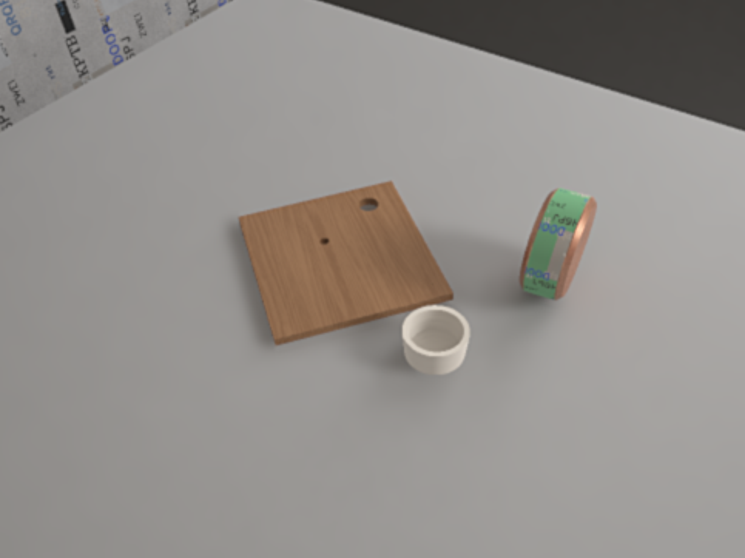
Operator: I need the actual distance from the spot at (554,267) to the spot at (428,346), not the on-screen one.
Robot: approximately 0.112 m
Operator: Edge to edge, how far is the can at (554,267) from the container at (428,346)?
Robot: approximately 0.056 m
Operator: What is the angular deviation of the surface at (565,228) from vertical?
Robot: approximately 59 degrees
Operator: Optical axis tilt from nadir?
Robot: approximately 45 degrees
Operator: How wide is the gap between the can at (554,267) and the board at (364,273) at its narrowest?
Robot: approximately 0.053 m
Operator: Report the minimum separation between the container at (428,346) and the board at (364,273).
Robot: approximately 0.022 m
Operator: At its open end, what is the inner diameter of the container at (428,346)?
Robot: approximately 0.043 m
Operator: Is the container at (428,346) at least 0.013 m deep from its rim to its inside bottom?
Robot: yes
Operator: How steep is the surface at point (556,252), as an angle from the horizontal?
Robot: approximately 56 degrees
